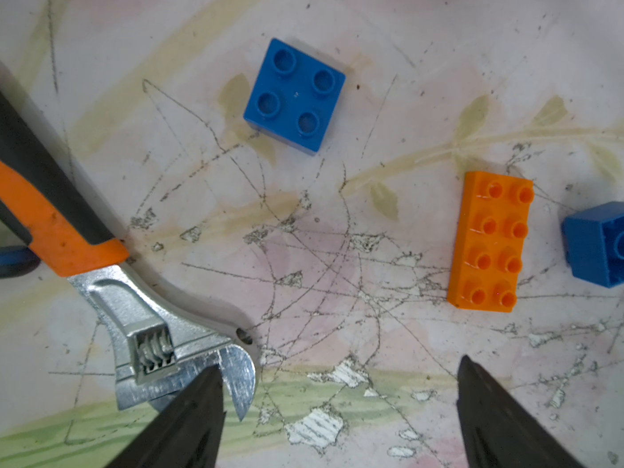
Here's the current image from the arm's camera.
Query: Give the straight-line distance between the blue square lego brick @ (290, 108) and the tool tip. Give it in metres. Just the number.
Result: 0.093
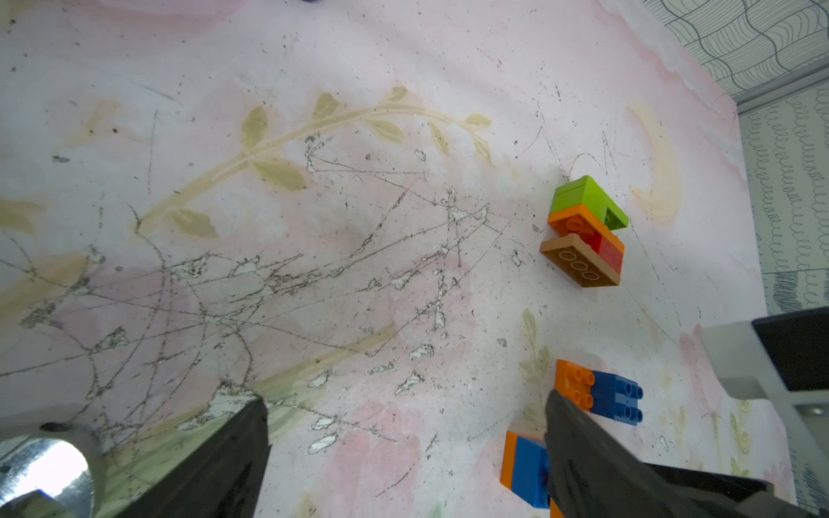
Query: Give the straight-line distance between the orange oblong brick @ (574, 378) and the tool tip. Give it in metres. Just the number.
Result: 0.194
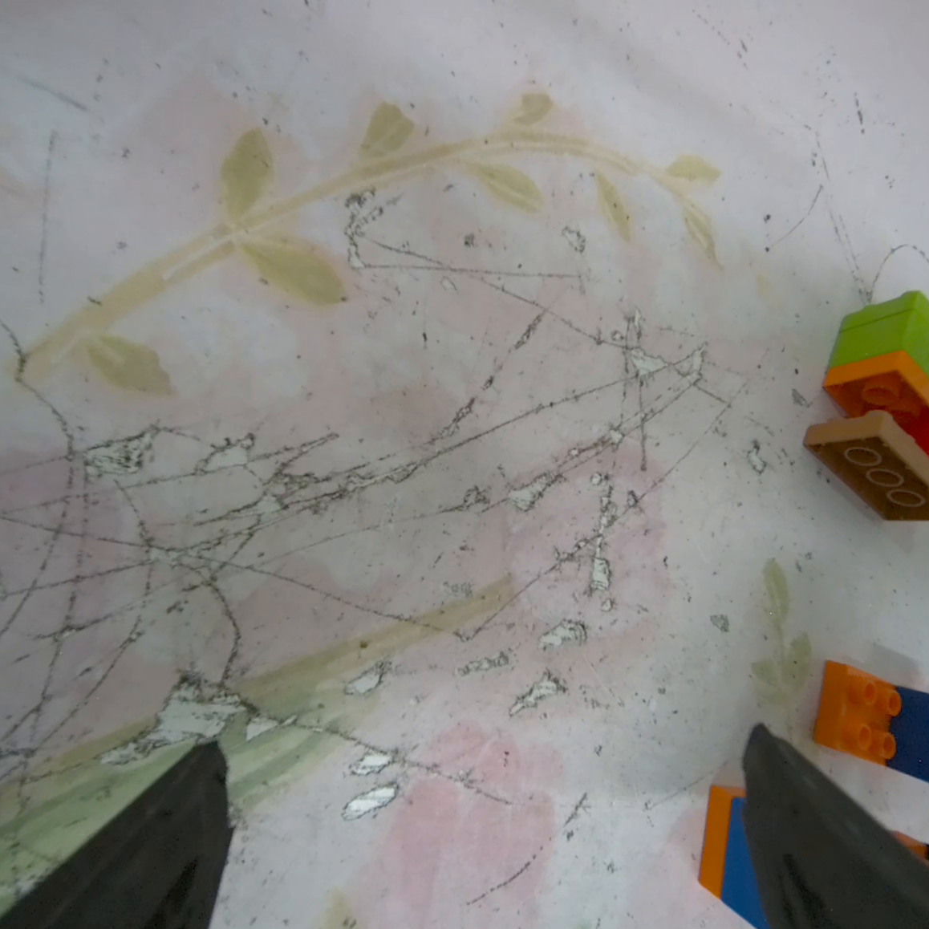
Query: Give the straight-line distance between the orange oblong brick @ (861, 699) and the tool tip. Give it in metres. Just the number.
Result: 0.194
